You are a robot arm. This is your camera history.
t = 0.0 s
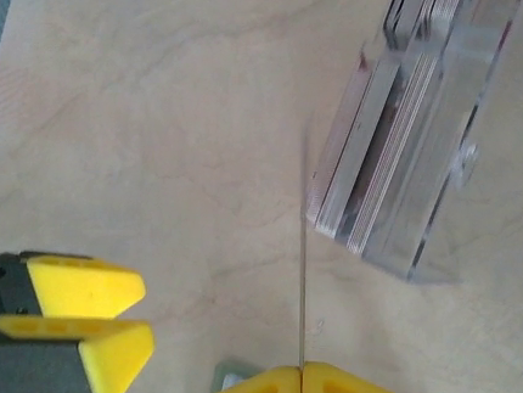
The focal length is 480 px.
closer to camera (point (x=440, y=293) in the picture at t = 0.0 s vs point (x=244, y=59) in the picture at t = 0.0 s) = point (x=440, y=293) in the picture at t = 0.0 s
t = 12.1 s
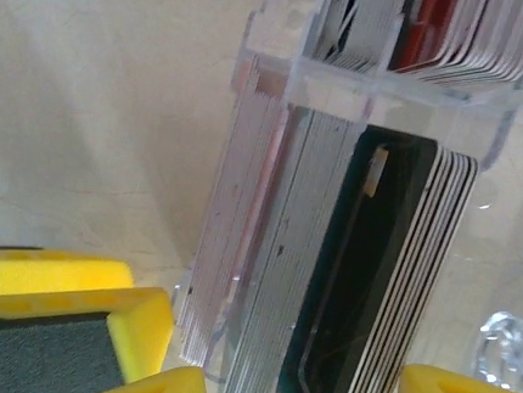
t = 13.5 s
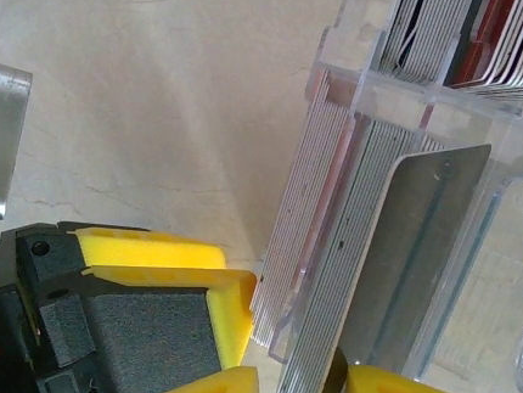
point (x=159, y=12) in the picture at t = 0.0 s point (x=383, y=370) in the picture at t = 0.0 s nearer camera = point (x=383, y=370) in the picture at t = 0.0 s
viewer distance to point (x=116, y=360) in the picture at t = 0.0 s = 19.9 cm
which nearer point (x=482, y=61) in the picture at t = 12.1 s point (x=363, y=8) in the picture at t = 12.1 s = point (x=482, y=61) in the picture at t = 12.1 s
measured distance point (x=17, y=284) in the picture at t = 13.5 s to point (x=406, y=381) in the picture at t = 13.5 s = 11.3 cm
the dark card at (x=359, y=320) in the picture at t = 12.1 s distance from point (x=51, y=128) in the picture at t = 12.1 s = 17.5 cm
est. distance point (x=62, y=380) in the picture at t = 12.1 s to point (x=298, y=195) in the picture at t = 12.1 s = 7.9 cm
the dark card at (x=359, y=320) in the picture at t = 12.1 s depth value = 9.4 cm
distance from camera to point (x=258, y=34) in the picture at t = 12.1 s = 18.5 cm
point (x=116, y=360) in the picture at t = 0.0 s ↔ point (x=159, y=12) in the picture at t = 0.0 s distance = 33.5 cm
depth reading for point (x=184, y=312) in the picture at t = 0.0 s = 36.8 cm
